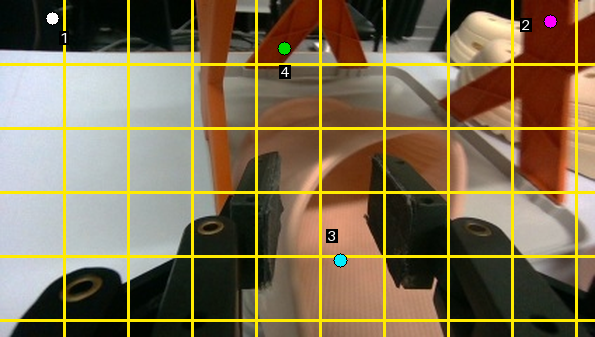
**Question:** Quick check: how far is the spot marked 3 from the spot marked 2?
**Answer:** approx. 0.219 m

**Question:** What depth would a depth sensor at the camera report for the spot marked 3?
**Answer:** approx. 0.169 m

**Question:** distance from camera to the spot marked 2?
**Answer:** approx. 0.210 m

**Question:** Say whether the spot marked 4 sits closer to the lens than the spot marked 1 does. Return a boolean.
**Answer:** true

